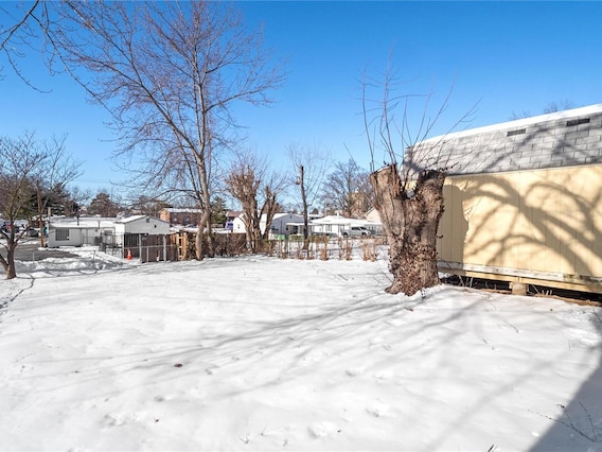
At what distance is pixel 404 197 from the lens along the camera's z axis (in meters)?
6.66

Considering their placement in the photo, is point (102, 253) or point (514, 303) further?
point (102, 253)

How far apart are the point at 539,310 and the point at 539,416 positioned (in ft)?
10.8

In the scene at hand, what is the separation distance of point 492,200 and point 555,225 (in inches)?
42.6

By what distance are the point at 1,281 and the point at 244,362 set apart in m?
12.0

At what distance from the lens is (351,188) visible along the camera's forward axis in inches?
2177

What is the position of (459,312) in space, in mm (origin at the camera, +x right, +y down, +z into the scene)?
(2273, 1242, 5330)

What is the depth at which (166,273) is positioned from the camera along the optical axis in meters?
11.7

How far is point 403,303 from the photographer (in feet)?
19.6

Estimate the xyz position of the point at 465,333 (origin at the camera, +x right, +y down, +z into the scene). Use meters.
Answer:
(1.97, 1.29, 4.44)

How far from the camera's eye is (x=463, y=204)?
7.27m

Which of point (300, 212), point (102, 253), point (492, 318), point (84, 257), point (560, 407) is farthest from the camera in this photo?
point (300, 212)

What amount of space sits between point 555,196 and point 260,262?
396 inches

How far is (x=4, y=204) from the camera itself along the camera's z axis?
11745 millimetres

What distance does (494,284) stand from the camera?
749 cm

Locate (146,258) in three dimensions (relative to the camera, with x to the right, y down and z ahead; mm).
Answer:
(-7213, 1513, 16869)

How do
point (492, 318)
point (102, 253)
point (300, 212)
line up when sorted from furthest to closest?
point (300, 212), point (102, 253), point (492, 318)

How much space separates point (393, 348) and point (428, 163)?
4.86 meters

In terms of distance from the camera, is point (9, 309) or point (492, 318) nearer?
point (492, 318)

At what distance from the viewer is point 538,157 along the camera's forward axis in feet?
20.6

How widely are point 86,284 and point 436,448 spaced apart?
32.5ft

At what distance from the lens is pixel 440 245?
7695 mm

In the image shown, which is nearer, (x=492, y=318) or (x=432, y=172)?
(x=492, y=318)
